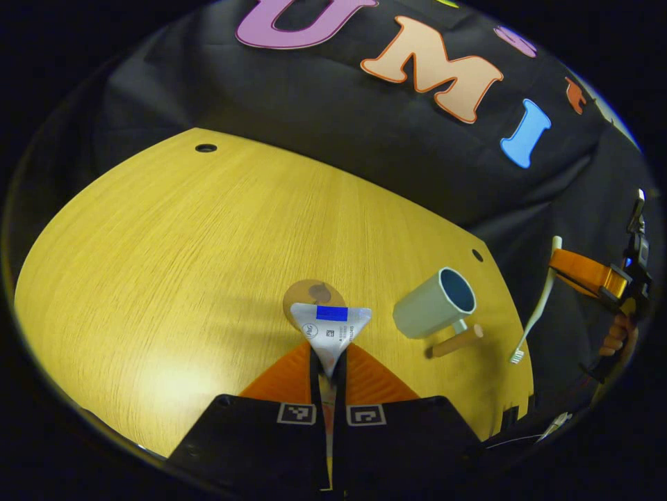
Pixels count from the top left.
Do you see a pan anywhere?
No
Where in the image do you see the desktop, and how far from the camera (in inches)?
(166, 264), 8 inches
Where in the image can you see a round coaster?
(305, 296)
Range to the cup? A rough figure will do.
Estimated at 9 inches.
